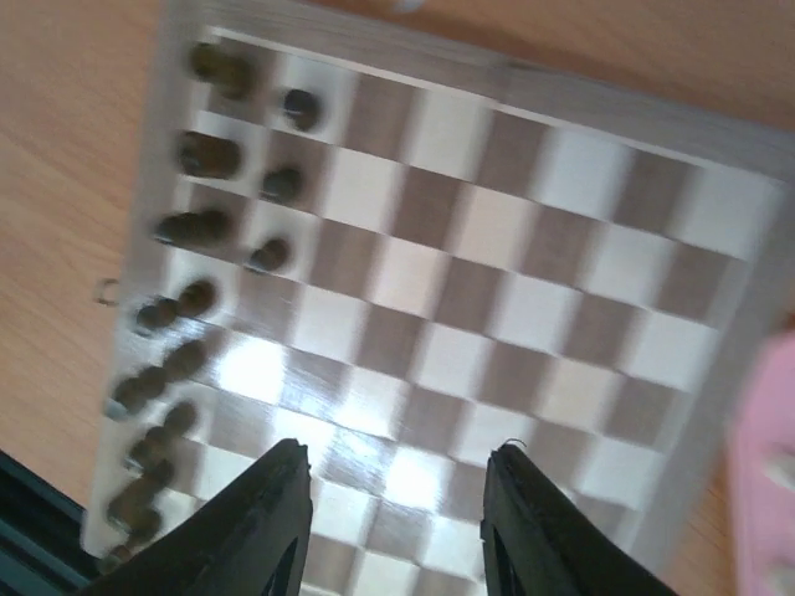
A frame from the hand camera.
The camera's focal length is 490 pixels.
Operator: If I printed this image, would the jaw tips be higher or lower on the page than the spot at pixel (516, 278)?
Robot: Lower.
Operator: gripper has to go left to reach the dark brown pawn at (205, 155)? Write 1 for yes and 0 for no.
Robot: 1
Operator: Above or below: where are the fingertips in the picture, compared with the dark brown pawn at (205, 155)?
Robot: Below.
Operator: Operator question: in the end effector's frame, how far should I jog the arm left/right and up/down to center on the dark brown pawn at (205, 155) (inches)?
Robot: Left by 2.9 in, up by 1.6 in.
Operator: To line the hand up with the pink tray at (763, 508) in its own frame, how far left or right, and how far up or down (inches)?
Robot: Right by 7.3 in, down by 5.2 in.
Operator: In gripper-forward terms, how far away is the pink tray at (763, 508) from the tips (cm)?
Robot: 10.8 cm.
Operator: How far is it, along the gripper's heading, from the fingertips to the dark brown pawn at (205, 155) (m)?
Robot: 0.111 m.
